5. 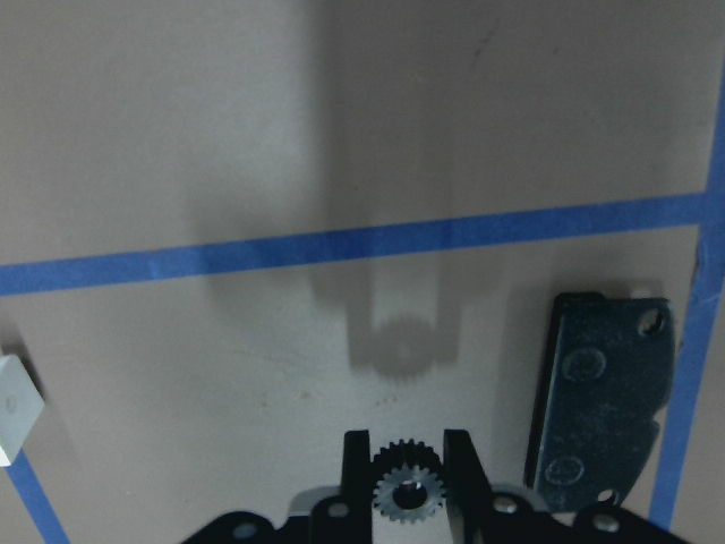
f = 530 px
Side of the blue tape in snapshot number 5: right.
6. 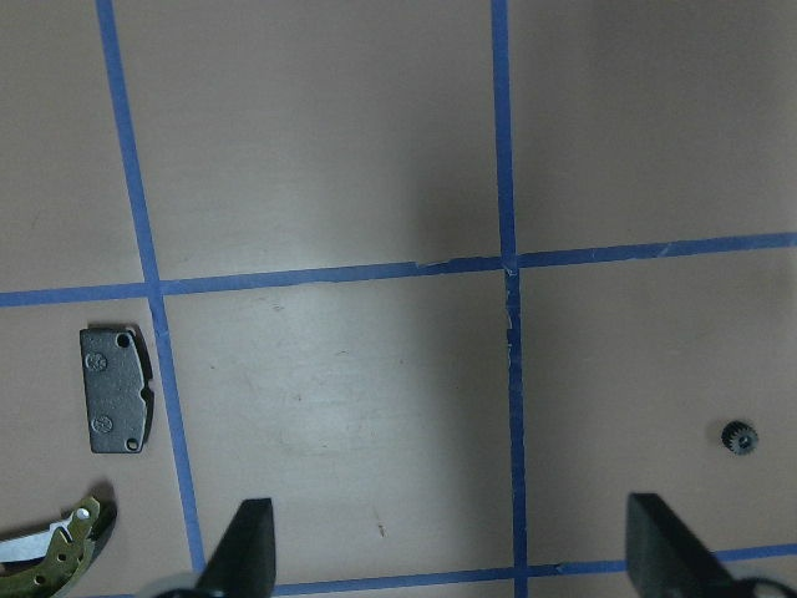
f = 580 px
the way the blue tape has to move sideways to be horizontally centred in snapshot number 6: right.
